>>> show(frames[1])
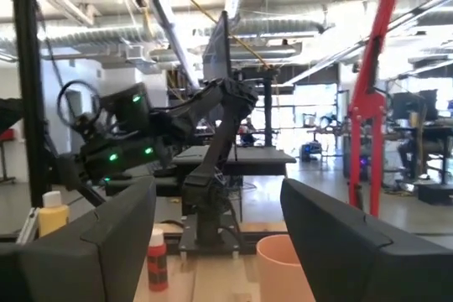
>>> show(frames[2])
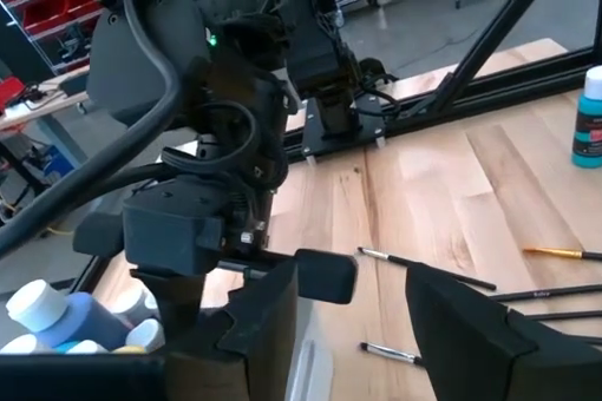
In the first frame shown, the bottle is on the left.
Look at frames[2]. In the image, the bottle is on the right.
